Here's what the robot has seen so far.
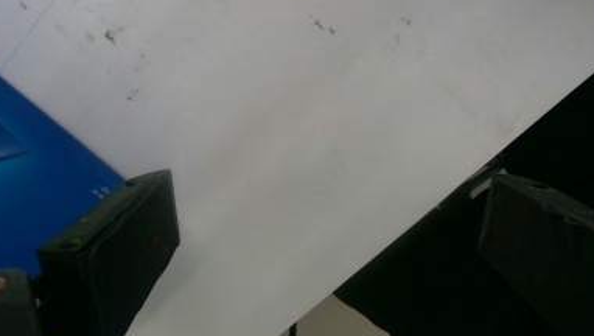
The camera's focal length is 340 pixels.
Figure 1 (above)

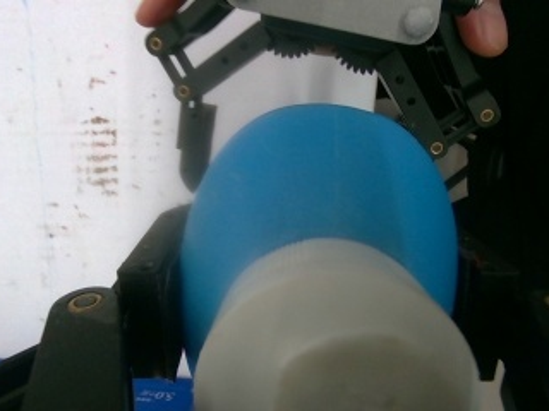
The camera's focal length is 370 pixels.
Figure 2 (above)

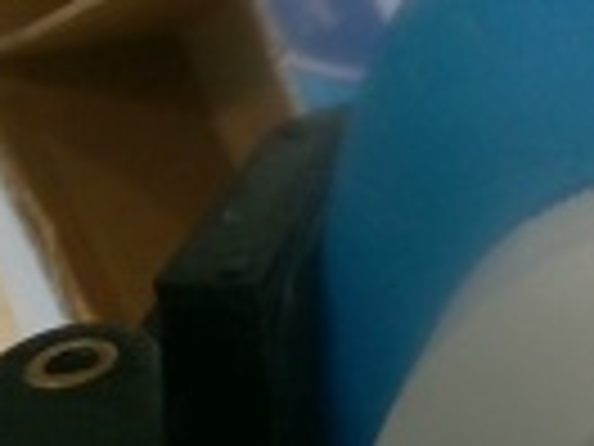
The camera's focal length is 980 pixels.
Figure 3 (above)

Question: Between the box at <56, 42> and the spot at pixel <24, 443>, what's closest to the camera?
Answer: The spot at pixel <24, 443>

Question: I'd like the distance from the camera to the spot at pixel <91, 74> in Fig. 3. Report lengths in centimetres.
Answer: 37.9 centimeters

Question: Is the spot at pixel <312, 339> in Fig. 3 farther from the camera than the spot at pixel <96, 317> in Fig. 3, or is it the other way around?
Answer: The spot at pixel <96, 317> in Fig. 3

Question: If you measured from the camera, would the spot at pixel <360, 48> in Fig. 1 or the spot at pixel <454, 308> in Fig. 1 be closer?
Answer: The spot at pixel <360, 48> in Fig. 1

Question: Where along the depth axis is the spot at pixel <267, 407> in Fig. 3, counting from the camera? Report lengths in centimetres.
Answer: 7.8 centimeters

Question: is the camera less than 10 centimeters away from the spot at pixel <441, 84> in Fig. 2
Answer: Nope

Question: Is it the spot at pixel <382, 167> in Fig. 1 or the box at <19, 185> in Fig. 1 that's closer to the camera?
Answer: The box at <19, 185> in Fig. 1

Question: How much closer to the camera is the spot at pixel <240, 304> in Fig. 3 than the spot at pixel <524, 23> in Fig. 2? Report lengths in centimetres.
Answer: 28.4 centimeters

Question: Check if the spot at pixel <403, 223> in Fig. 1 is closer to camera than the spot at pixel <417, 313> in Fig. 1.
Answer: Yep

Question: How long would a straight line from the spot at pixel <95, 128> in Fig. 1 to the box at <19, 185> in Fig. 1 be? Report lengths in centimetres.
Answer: 6.7 centimeters

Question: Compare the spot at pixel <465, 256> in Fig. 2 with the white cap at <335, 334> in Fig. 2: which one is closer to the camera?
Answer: The white cap at <335, 334> in Fig. 2

